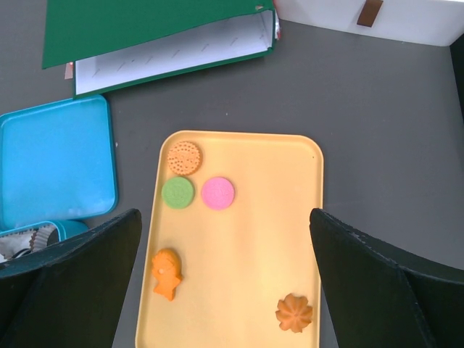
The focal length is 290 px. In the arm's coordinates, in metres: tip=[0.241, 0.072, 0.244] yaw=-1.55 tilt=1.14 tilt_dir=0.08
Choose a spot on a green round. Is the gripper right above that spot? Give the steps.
Green round: pixel (177, 192)
Going straight down, the gripper lands at: (248, 237)
Error right in the image ≈ -0.094 m
Error up in the image ≈ 0.059 m
Image right, in the arm's axes = (cos(yaw), sin(yaw)) = (cos(-1.55), sin(-1.55)) = (0.021, -1.000)
Image up, in the arm's axes = (-sin(yaw), cos(yaw)) = (1.000, 0.021)
Move = error right · image right + error up · image up = -0.094 · (0.021, -1.000) + 0.059 · (1.000, 0.021) = (0.057, 0.095) m
New position = tip + move = (0.241, 0.072) + (0.057, 0.095) = (0.298, 0.167) m
Distance to move = √(0.057² + 0.095²) = 0.111 m
Lined up (within 0.02 m)? 0.111 ≥ 0.02, so no
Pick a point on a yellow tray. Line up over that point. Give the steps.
Yellow tray: pixel (245, 253)
Going straight down, the gripper lands at: (248, 237)
Error right in the image ≈ -0.003 m
Error up in the image ≈ -0.020 m
Image right, in the arm's axes = (cos(yaw), sin(yaw)) = (cos(-1.55), sin(-1.55)) = (0.021, -1.000)
Image up, in the arm's axes = (-sin(yaw), cos(yaw)) = (1.000, 0.021)
Move = error right · image right + error up · image up = -0.003 · (0.021, -1.000) + (-0.020) · (1.000, 0.021) = (-0.020, 0.003) m
New position = tip + move = (0.241, 0.072) + (-0.020, 0.003) = (0.221, 0.075) m
Distance to move = √((-0.020)² + 0.003²) = 0.02022 m
Already lined up (within 0.02 m)? 0.02022 ≥ 0.02, so no
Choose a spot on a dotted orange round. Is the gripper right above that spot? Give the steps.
Dotted orange round: pixel (184, 155)
Going straight down, the gripper lands at: (248, 237)
Error right in the image ≈ -0.086 m
Error up in the image ≈ 0.110 m
Image right, in the arm's axes = (cos(yaw), sin(yaw)) = (cos(-1.55), sin(-1.55)) = (0.021, -1.000)
Image up, in the arm's axes = (-sin(yaw), cos(yaw)) = (1.000, 0.021)
Move = error right · image right + error up · image up = -0.086 · (0.021, -1.000) + 0.110 · (1.000, 0.021) = (0.108, 0.088) m
New position = tip + move = (0.241, 0.072) + (0.108, 0.088) = (0.349, 0.160) m
Distance to move = √(0.108² + 0.088²) = 0.139 m
Lined up (within 0.02 m)? 0.139 ≥ 0.02, so no
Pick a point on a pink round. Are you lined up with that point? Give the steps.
Pink round: pixel (218, 192)
Going straight down, the gripper lands at: (248, 237)
Error right in the image ≈ -0.039 m
Error up in the image ≈ 0.059 m
Image right, in the arm's axes = (cos(yaw), sin(yaw)) = (cos(-1.55), sin(-1.55)) = (0.021, -1.000)
Image up, in the arm's axes = (-sin(yaw), cos(yaw)) = (1.000, 0.021)
Move = error right · image right + error up · image up = -0.039 · (0.021, -1.000) + 0.059 · (1.000, 0.021) = (0.058, 0.040) m
New position = tip + move = (0.241, 0.072) + (0.058, 0.040) = (0.299, 0.112) m
Distance to move = √(0.058² + 0.040²) = 0.070 m
Lined up (within 0.02 m)? 0.070 ≥ 0.02, so no
